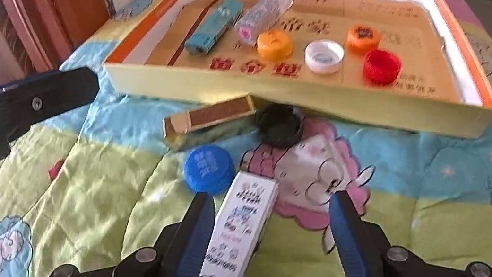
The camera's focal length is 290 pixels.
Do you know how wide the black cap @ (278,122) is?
Approximately 1.2 inches.
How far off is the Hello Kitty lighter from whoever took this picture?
Close to 5.6 inches.
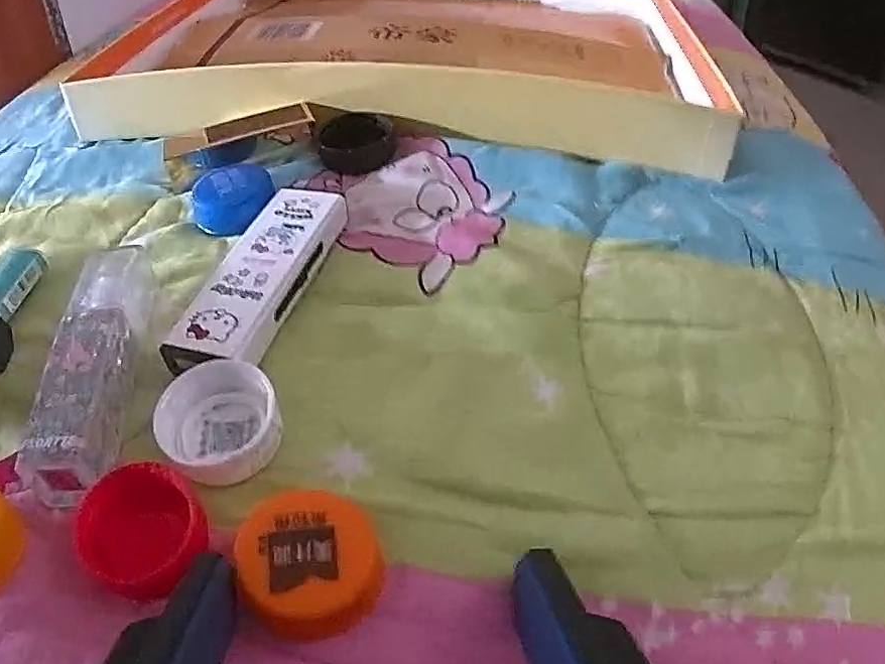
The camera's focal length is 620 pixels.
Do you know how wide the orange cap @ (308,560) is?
Approximately 1.1 inches.
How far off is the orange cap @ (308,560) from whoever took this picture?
Close to 4.6 inches.
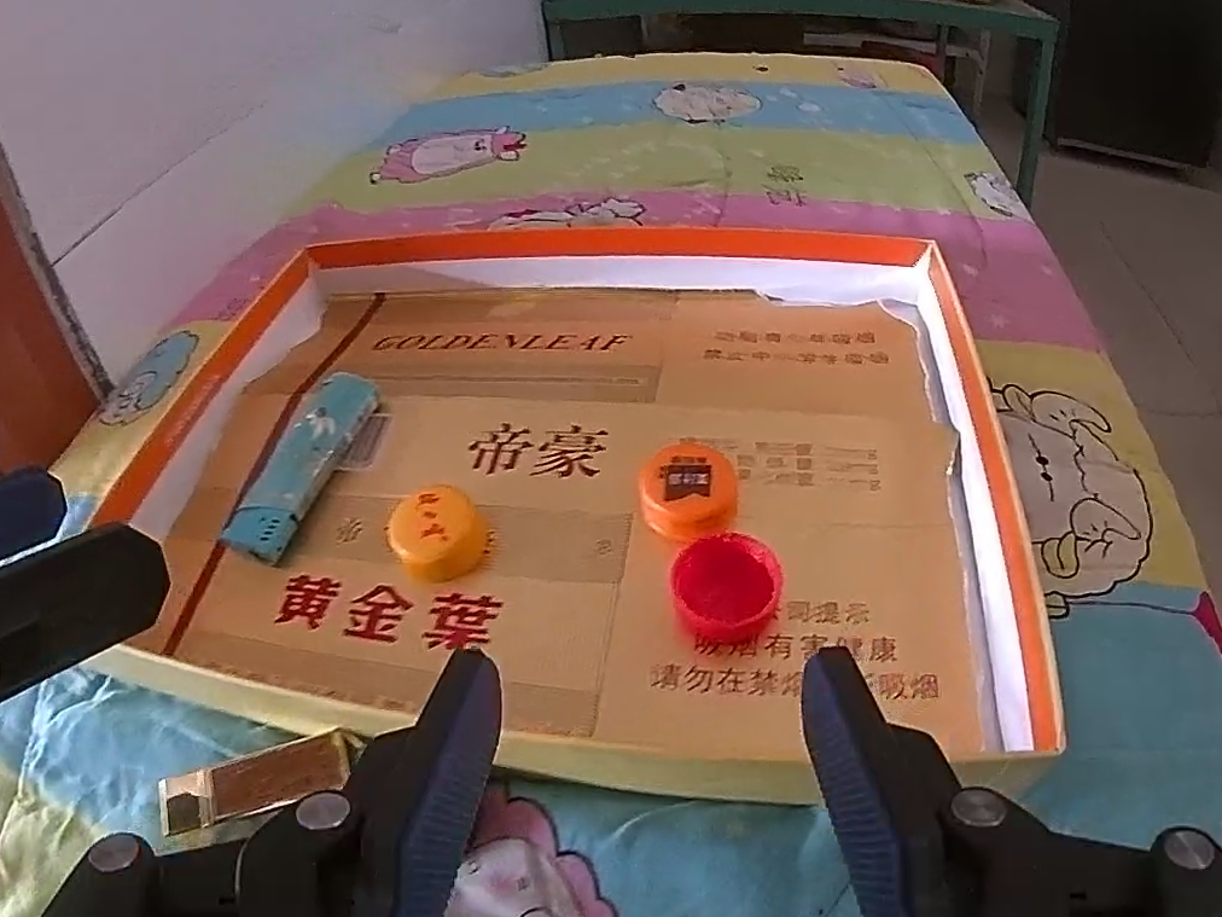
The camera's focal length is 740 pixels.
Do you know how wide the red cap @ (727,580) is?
Approximately 1.2 inches.
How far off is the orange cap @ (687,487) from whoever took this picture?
Close to 8.7 inches.
